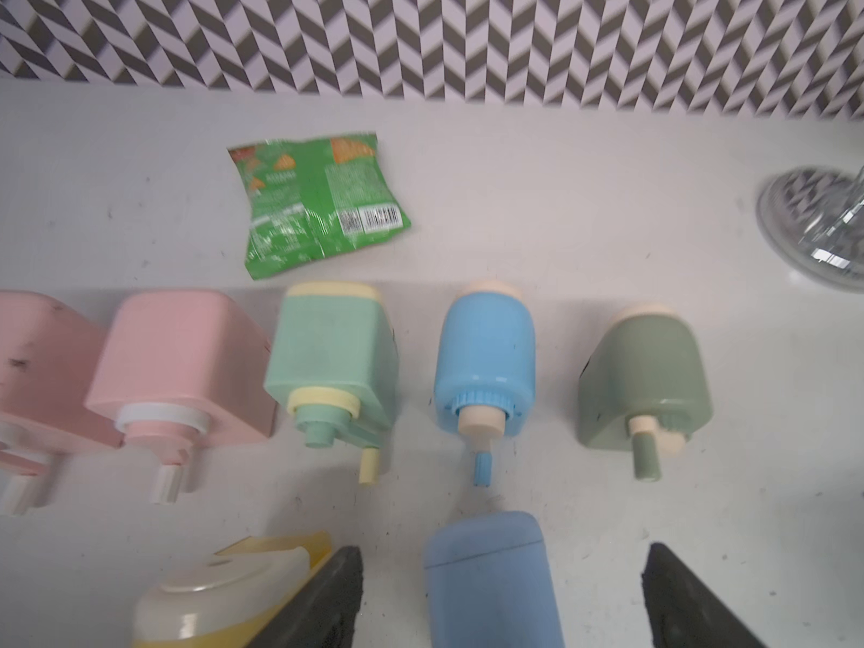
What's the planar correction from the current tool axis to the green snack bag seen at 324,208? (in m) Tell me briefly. It's 0.125 m left and 0.050 m up.
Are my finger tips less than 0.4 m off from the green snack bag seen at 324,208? yes
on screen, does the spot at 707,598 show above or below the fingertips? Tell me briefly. In the frame, the spot at 707,598 is below the fingertips.
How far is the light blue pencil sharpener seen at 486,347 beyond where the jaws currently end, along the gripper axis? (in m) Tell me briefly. Roughly 0.108 m ahead of the tips.
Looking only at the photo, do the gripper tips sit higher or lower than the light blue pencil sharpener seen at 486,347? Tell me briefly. The gripper tips are lower in the photo.
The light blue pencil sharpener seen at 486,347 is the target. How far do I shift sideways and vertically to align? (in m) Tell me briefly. Roughly 0.003 m right and 0.001 m up.
